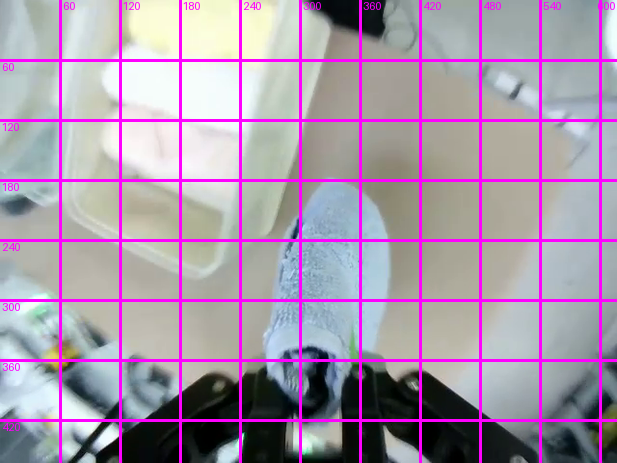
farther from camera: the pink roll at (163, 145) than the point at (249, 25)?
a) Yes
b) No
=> a) Yes
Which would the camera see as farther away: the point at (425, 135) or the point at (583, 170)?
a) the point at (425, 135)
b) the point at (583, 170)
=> b) the point at (583, 170)
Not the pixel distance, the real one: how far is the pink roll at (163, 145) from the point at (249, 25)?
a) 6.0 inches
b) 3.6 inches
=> a) 6.0 inches
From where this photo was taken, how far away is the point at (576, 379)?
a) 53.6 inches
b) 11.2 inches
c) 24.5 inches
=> a) 53.6 inches
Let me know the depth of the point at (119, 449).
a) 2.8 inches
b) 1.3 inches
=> a) 2.8 inches
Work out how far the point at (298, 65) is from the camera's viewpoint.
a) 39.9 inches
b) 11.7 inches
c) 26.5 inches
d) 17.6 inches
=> b) 11.7 inches
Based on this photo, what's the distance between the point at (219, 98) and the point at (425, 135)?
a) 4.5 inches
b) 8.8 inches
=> b) 8.8 inches
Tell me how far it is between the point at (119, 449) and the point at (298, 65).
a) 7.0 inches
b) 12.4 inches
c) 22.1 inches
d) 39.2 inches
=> b) 12.4 inches
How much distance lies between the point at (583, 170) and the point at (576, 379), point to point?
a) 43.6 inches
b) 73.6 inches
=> a) 43.6 inches
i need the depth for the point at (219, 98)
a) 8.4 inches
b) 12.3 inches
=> b) 12.3 inches
